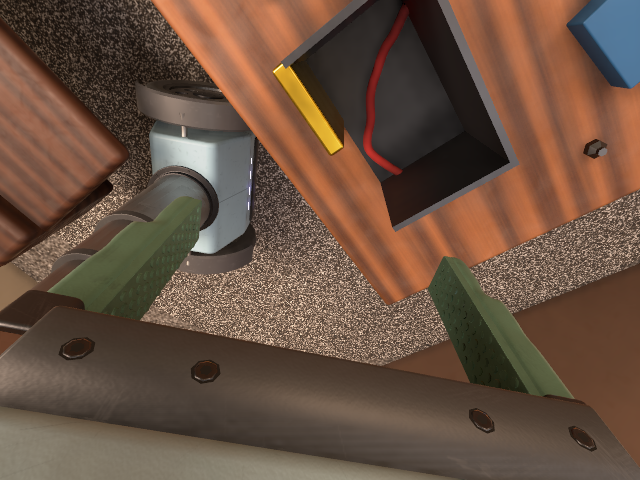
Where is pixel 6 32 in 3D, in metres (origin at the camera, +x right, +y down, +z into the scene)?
(-0.604, -0.400, 0.641)

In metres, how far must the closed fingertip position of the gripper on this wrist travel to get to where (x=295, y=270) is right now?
1.335

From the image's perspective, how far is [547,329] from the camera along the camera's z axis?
4.506ft

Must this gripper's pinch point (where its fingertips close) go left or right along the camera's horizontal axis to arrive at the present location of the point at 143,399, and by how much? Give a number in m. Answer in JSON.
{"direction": "left", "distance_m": 0.027}

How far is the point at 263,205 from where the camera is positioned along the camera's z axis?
4.351 feet

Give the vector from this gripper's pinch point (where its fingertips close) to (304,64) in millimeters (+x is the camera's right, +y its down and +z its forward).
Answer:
(-17, -182, 186)

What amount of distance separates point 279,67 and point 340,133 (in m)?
0.079

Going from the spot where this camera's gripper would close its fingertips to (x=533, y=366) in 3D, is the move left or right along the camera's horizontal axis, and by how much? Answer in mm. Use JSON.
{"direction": "right", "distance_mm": 62}

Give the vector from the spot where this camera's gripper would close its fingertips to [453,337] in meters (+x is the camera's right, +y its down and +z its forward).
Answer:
(0.051, 0.035, -0.022)

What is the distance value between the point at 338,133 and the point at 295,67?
65mm

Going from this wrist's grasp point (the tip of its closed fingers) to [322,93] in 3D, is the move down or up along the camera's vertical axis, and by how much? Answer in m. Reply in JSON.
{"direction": "up", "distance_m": 0.156}

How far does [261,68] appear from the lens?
0.378m

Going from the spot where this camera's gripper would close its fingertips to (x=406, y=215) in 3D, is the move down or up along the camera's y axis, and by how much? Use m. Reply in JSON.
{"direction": "up", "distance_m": 0.027}

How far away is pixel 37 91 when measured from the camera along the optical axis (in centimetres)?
67.7

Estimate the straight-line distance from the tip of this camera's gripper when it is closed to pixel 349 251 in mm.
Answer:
343

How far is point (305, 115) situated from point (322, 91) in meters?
0.092

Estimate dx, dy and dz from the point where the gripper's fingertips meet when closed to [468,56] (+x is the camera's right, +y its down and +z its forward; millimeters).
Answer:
(110, -140, 95)

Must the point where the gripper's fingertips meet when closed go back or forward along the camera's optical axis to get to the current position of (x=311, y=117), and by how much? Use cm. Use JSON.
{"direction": "forward", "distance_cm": 12.9}

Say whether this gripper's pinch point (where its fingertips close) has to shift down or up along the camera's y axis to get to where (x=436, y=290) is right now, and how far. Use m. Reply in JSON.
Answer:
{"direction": "down", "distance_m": 0.020}

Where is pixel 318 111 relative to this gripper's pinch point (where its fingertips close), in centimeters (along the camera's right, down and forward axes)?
(-0.2, -11.1, 12.6)
